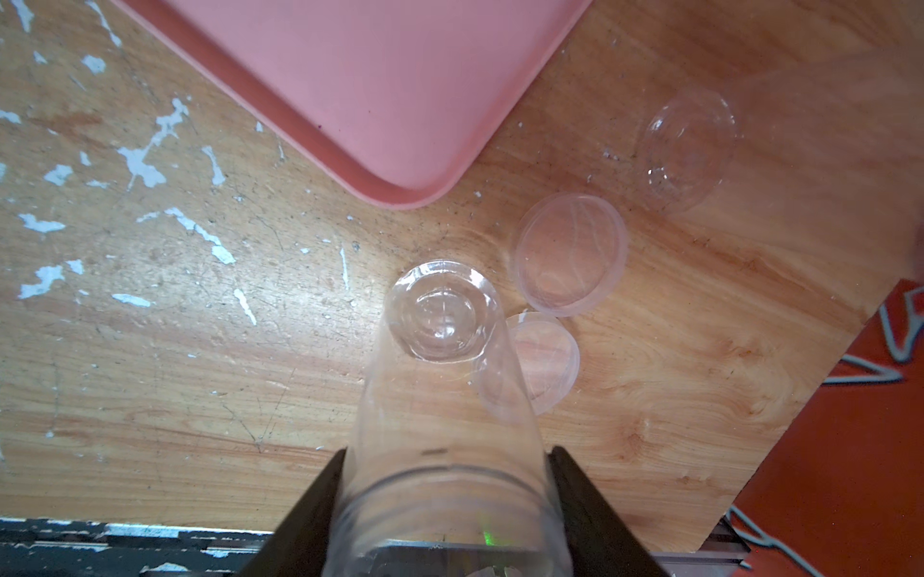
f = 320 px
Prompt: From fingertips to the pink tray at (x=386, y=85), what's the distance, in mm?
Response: Close to 140 millimetres.

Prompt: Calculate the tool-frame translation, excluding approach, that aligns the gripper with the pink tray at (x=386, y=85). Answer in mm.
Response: Shift 30 millimetres to the left and 96 millimetres up.

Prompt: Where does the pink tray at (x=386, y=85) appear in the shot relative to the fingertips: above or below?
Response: The pink tray at (x=386, y=85) appears above the fingertips in the shot.

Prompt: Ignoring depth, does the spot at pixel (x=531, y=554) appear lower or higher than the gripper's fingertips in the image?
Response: The spot at pixel (x=531, y=554) is lower in the image.

